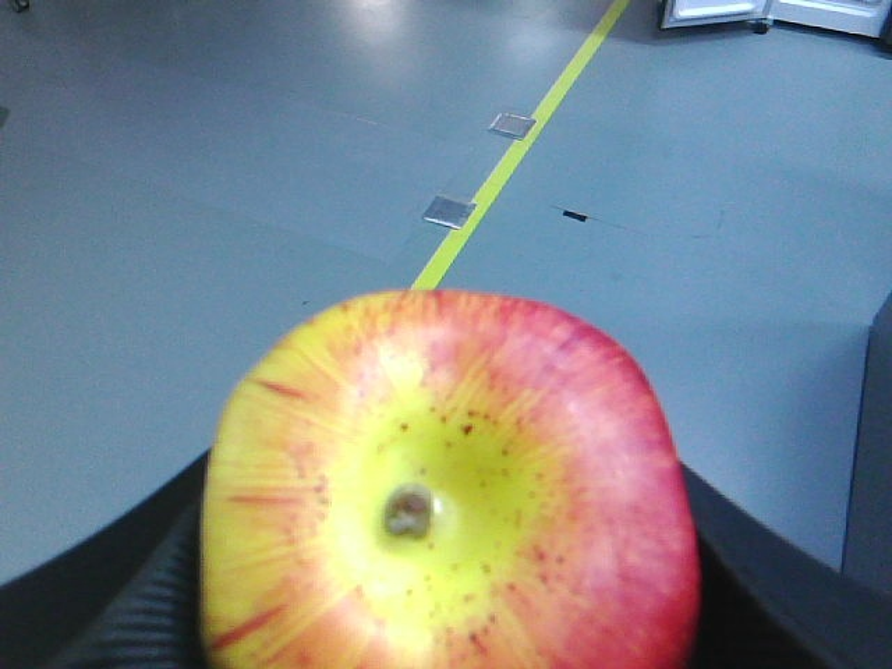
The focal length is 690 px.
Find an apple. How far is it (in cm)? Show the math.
Pixel: (443, 488)
Edges: (206, 479), (682, 479)
Size in the image = 682 − 206 = 476 px
Physical size ≈ 6.4 cm
Depth = focal length × physical size ÷ size in the image = 690 × 6.4 ÷ 476 = 9.3 cm
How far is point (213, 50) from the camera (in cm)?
254.8
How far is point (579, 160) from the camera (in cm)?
202.6
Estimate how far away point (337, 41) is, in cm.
257.5
